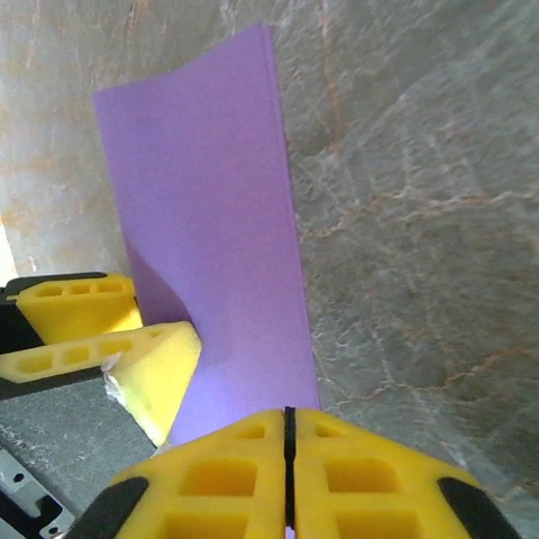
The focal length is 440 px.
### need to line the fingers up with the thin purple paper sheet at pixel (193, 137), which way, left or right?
left

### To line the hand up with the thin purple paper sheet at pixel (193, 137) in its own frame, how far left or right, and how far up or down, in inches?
left 1.3 and up 1.9

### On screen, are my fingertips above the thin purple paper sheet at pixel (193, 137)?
no

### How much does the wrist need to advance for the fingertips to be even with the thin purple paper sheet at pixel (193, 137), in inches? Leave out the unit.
3.0

